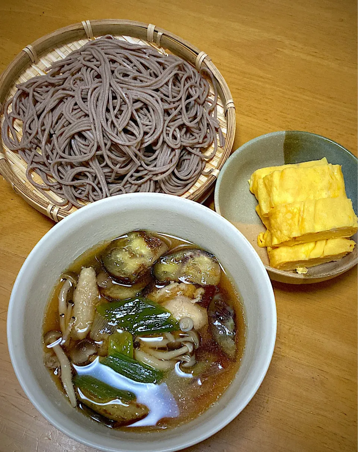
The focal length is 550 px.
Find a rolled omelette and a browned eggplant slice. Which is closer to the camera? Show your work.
Rolled omelette: at (300, 185), depth ≈ 39.4 cm
Browned eggplant slice: at (222, 325), depth ≈ 33.2 cm
Comparison: 33.2 < 39.4
Closer to the camera: browned eggplant slice
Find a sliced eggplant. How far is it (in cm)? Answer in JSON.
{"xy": [188, 267], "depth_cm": 34.4}
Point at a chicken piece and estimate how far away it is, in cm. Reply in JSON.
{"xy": [84, 302], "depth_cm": 33.3}
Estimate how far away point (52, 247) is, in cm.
31.2
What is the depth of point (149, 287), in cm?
34.8
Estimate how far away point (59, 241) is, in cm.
31.3
